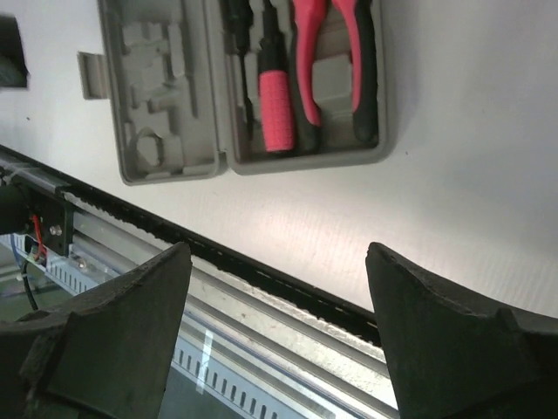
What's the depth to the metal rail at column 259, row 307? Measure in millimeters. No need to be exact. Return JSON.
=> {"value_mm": 288}
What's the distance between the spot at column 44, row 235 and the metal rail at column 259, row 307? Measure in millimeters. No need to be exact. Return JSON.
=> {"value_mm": 320}
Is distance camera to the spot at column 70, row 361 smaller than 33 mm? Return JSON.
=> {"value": false}
